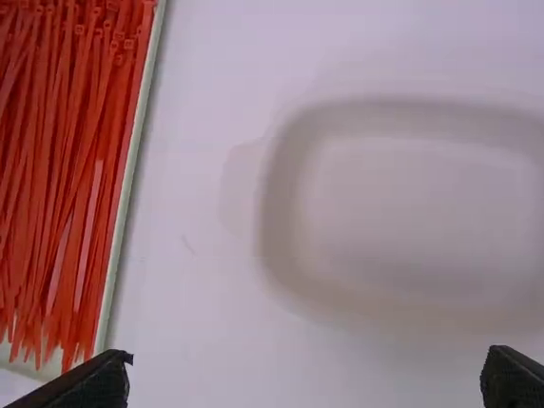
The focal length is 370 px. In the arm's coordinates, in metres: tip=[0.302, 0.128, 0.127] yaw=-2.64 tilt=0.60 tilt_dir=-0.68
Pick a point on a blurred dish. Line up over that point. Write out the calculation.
Blurred dish: pixel (424, 213)
Going straight down, the gripper lands at: (369, 306)
Offset right in the picture ~ 0.037 m
Offset up in the picture ~ 0.062 m
Picture right, in the arm's axes = (cos(yaw), sin(yaw)) = (cos(-2.64), sin(-2.64)) = (-0.877, -0.481)
Picture up, in the arm's axes = (-sin(yaw), cos(yaw)) = (0.481, -0.877)
Move = offset right * picture right + offset up * picture up = 0.037 * (-0.877, -0.481) + 0.062 * (0.481, -0.877) = (-0.003, -0.072) m
New position = tip + move = (0.302, 0.128) + (-0.003, -0.072) = (0.299, 0.056) m
Length of the move = sqrt((-0.003)**2 + (-0.072)**2) = 0.072 m
Lined up before moving (within 0.02 m)? 0.072 >= 0.02, so no
